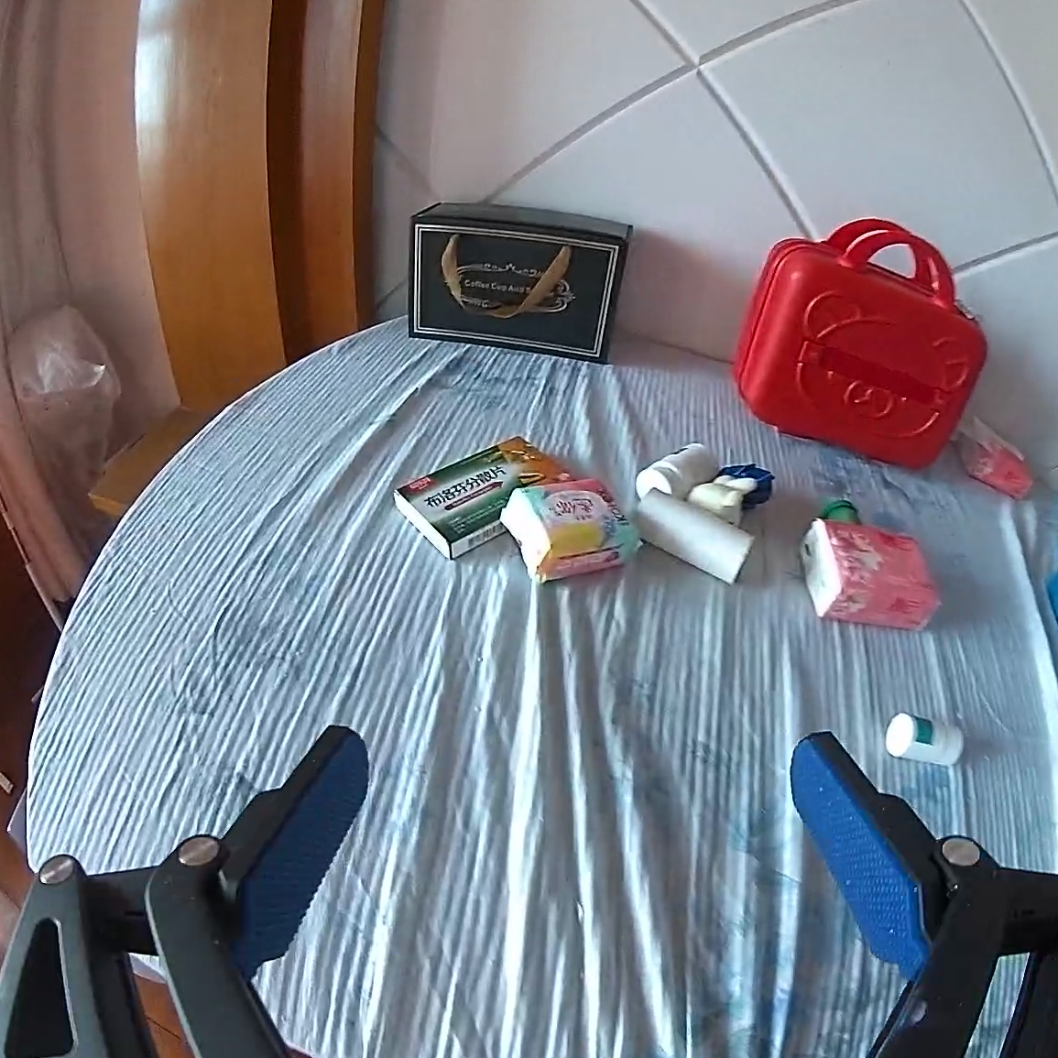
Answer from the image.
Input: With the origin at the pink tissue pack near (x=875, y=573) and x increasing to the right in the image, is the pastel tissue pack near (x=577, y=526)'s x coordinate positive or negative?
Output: Negative.
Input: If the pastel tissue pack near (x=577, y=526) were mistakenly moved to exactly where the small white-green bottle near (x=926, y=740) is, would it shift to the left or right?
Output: Right.
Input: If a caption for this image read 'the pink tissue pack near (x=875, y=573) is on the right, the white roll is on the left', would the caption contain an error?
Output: No.
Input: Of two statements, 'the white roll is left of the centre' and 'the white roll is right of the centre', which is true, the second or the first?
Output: The second.
